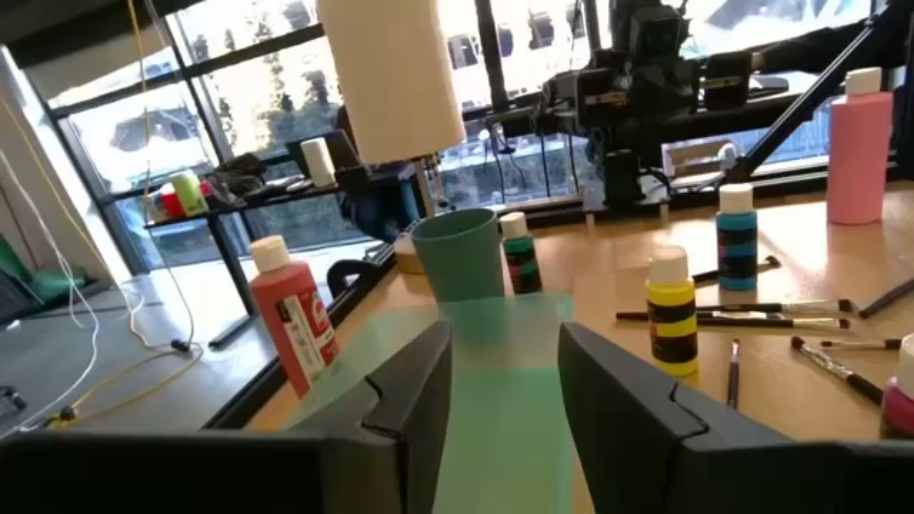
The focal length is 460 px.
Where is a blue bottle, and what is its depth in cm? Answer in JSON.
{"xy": [737, 220], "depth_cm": 42.3}
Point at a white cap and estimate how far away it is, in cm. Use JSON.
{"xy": [267, 249], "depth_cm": 36.7}
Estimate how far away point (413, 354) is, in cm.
8.5
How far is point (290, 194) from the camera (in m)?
2.21
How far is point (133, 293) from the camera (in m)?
4.16
